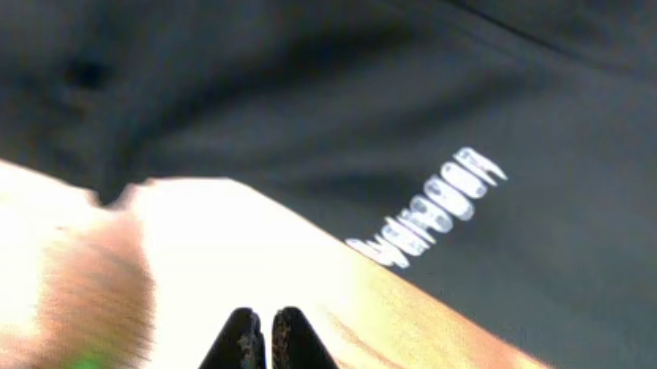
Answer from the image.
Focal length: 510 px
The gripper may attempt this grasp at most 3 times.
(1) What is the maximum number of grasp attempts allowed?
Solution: 3 attempts
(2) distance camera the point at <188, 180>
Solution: 187 mm
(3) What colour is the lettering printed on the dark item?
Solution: White
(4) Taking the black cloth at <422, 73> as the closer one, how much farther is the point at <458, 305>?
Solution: 49 mm
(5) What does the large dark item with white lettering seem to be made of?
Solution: Fabric
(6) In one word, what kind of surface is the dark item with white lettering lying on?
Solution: Table
